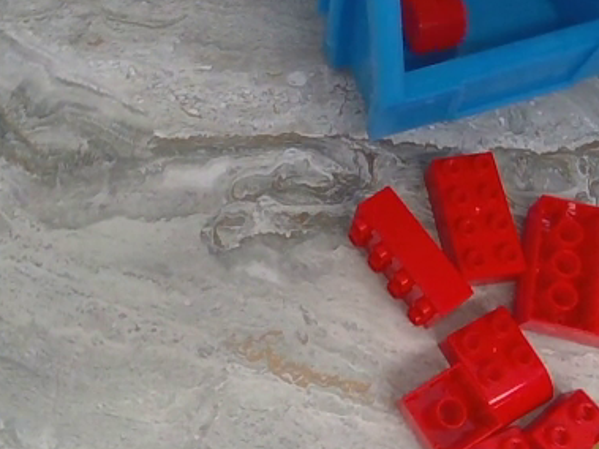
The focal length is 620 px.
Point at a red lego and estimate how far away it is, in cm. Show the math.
Location: (424, 280)
Opposite edges: (362, 202), (448, 314)
Span in pixels = √((448 - 362)² + (314 - 202)²) = 141 px
Physical span ≈ 6.4 cm
Depth = focal length × physical span / span in pixels = 620 × 6.4 / 141 = 28.1 cm
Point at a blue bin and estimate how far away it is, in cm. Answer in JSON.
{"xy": [585, 3], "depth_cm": 33.3}
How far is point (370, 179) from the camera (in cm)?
33.0
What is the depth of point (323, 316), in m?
0.306
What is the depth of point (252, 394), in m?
0.294
